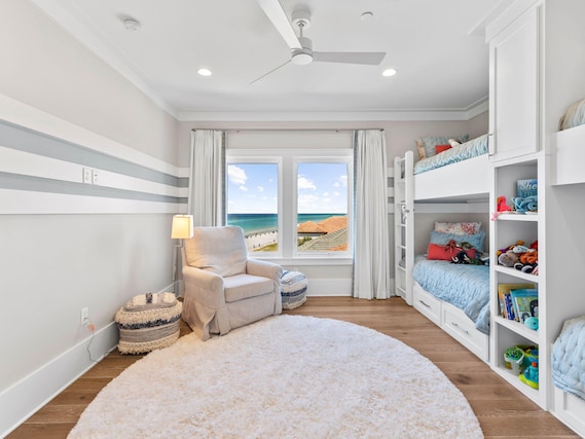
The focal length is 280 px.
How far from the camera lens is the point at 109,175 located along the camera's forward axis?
2380 millimetres

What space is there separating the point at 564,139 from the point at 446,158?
1.24 metres

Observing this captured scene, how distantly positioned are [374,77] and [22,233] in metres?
3.13

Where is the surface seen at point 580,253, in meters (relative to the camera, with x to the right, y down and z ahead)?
(1.69, 0.20, 1.62)

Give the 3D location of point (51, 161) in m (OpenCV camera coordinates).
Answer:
(-1.54, -0.37, 1.81)

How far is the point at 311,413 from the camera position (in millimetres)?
1568

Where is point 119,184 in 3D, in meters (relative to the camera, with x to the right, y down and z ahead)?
(-1.54, -0.31, 2.52)

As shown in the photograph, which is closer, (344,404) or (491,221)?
(344,404)

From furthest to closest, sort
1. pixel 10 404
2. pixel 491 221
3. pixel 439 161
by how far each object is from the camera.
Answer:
pixel 439 161
pixel 491 221
pixel 10 404

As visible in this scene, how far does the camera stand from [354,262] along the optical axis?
378cm

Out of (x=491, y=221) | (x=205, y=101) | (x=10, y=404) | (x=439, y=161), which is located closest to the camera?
(x=10, y=404)

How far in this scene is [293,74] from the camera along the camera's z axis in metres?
2.81

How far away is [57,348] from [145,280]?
1.16 m

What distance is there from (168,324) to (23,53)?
2043mm

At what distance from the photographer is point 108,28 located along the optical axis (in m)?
2.13

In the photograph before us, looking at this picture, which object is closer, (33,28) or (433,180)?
(33,28)

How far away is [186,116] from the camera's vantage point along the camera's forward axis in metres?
3.85

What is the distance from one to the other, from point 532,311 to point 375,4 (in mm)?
2296

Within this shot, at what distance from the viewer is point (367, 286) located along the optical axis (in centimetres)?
373

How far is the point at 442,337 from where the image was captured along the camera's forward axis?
2.59m

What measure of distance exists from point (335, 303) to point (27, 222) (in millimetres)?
3007

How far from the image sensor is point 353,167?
12.6 ft

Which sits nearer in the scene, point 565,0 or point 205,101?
point 565,0
